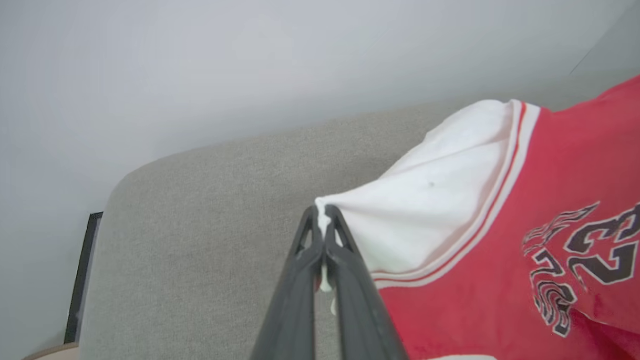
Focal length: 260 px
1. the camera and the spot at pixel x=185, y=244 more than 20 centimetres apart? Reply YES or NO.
YES
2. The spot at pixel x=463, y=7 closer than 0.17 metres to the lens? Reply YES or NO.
NO
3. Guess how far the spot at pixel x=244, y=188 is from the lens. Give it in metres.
I'd say 0.381 metres.
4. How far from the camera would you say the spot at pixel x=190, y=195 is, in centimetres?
Approximately 39.2 centimetres.
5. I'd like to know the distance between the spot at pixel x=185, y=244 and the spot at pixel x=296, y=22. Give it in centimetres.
About 35.0 centimetres, straight-line.
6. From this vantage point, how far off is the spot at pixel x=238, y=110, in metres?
Close to 0.495 metres.
